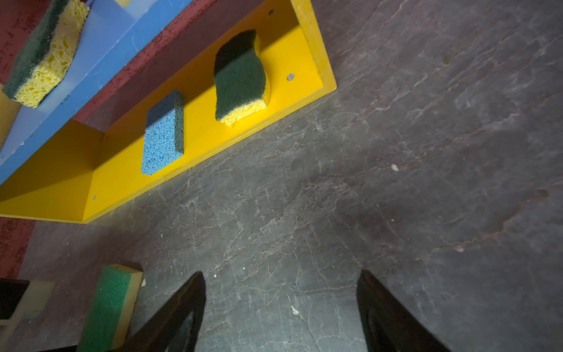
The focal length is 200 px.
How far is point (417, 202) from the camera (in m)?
0.15
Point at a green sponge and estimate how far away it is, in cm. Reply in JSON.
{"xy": [241, 77], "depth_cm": 23.2}
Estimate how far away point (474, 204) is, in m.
0.13
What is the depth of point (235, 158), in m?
0.25
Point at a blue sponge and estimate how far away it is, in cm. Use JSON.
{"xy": [163, 148], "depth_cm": 28.9}
